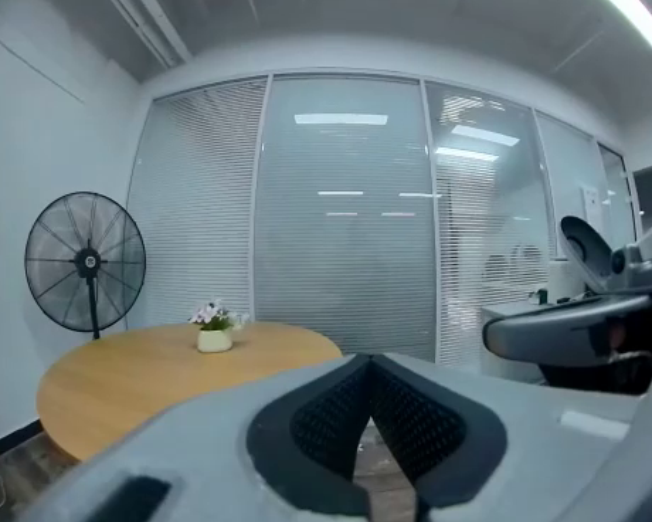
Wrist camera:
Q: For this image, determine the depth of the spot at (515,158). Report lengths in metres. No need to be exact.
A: about 1.12 metres
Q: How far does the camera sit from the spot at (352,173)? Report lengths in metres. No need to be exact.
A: about 1.21 metres
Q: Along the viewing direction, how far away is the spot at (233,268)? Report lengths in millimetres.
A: about 1261 millimetres
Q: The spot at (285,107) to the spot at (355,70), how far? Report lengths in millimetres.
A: about 579 millimetres
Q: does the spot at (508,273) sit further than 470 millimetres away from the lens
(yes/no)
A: yes
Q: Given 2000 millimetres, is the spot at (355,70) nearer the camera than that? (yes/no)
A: yes
